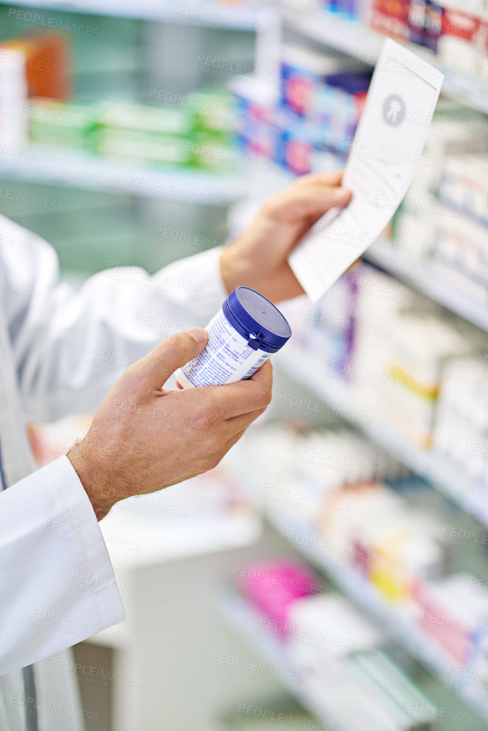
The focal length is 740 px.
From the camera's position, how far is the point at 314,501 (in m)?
2.06

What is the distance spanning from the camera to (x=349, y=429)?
222 cm

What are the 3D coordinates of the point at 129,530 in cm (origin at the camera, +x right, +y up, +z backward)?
(-38, -55, -248)

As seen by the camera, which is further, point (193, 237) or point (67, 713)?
point (193, 237)

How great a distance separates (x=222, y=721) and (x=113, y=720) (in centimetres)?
39

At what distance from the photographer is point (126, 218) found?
10.0ft

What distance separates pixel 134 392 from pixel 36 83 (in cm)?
198

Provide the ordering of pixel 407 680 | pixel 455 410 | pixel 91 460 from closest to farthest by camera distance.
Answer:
1. pixel 91 460
2. pixel 455 410
3. pixel 407 680

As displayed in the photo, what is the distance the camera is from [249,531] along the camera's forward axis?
2.50 metres

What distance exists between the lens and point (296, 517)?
6.99 ft

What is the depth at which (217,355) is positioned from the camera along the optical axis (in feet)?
3.03

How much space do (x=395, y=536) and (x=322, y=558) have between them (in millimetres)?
303

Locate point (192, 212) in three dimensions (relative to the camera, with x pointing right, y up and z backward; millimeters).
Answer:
(-202, 595, -2879)

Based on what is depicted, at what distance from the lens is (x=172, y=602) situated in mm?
2393

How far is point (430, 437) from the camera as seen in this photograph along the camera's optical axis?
1631 millimetres

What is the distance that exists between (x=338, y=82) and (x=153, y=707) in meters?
1.92

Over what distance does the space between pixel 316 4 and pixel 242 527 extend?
1.60 m

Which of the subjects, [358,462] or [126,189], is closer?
[358,462]

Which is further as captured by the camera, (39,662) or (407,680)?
(407,680)

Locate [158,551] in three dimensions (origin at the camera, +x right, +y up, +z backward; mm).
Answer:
(-275, -599, -2391)

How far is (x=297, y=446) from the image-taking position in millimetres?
2178

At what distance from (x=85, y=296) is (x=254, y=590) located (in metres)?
1.26

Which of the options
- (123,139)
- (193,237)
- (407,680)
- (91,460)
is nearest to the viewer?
(91,460)
